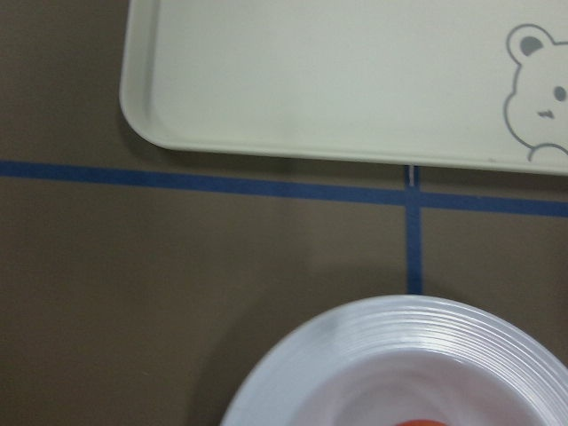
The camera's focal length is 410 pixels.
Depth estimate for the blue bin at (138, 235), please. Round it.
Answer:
I can't tell, because I don't see any blue bin.
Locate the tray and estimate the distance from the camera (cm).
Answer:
(311, 80), 28 cm
